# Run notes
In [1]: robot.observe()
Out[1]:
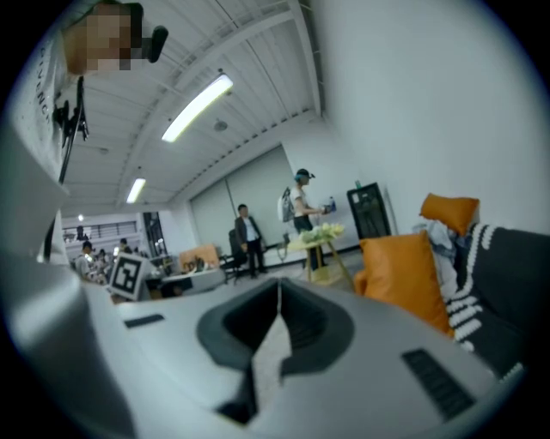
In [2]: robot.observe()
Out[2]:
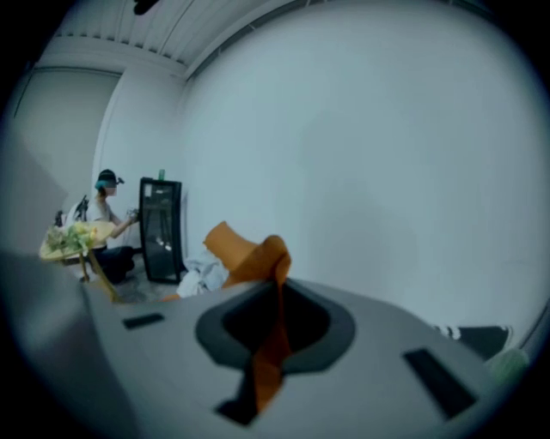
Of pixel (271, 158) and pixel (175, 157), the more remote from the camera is pixel (175, 157).
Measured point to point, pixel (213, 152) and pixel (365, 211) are 0.95 m apart.
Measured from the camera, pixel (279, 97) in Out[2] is 0.50 m away.
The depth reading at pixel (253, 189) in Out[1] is 2.98 m.
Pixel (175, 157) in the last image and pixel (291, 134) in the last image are 1.66 m apart.
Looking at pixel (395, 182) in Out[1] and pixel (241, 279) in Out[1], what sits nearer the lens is pixel (395, 182) in Out[1].
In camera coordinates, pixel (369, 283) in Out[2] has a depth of 0.35 m.
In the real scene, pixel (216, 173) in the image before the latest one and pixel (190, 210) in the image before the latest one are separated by 1.65 m, point to point.
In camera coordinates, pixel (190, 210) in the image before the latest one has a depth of 3.69 m.
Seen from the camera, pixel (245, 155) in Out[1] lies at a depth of 2.79 m.
